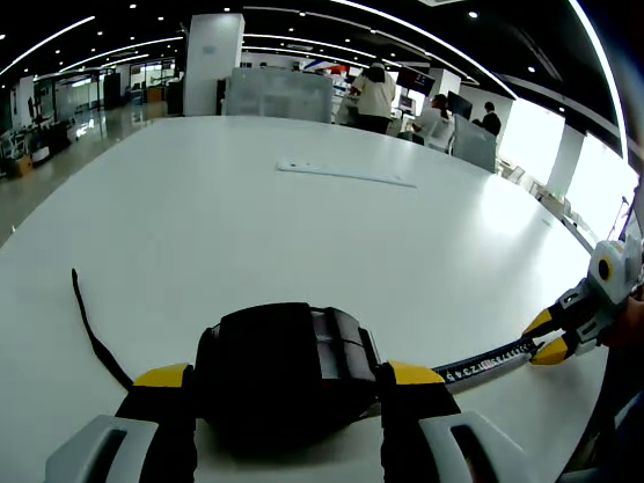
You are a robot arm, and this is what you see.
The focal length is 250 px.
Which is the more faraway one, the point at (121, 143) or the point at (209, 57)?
the point at (209, 57)

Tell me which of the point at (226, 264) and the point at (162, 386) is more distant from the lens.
the point at (226, 264)

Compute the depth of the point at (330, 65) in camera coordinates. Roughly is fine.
approximately 535 centimeters

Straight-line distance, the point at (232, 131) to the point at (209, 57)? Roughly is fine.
approximately 502 centimeters

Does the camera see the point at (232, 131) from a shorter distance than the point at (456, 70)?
yep

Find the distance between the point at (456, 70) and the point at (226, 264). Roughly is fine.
approximately 679 centimeters

